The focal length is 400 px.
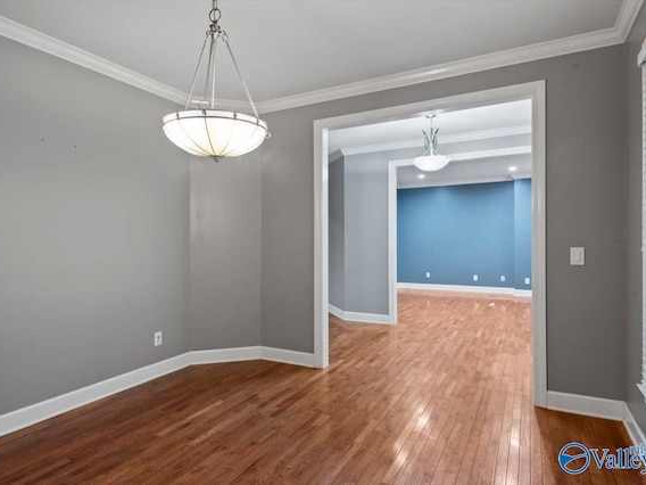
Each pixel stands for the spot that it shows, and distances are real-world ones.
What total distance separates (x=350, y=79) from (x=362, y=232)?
320cm

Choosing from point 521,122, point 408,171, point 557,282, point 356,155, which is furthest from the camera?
point 408,171

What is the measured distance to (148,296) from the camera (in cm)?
365

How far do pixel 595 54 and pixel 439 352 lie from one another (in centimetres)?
314

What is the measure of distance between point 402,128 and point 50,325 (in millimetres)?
4518

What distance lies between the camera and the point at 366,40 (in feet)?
9.62

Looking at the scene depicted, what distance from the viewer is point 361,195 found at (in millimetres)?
6542

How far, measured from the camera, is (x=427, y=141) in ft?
18.2

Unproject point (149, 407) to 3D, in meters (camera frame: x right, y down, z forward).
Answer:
(-1.34, 1.27, 3.05)

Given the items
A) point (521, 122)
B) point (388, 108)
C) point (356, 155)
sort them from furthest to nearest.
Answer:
point (356, 155), point (521, 122), point (388, 108)

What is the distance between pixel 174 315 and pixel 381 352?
2301 millimetres

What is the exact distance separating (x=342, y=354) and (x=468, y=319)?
291 centimetres

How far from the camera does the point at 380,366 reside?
4.08 metres

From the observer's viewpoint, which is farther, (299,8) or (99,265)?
(99,265)

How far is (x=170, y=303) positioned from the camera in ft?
12.7

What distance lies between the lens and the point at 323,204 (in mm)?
4021

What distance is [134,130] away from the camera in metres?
3.51

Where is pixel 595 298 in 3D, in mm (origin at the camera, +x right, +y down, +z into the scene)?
(1963, 406, 2935)

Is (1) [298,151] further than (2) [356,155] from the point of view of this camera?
No

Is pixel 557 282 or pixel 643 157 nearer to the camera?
pixel 643 157

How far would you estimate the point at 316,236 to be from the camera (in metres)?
4.03

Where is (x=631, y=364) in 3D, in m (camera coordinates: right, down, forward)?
(2.01, 0.80, 2.66)

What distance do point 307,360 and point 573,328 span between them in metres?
2.34
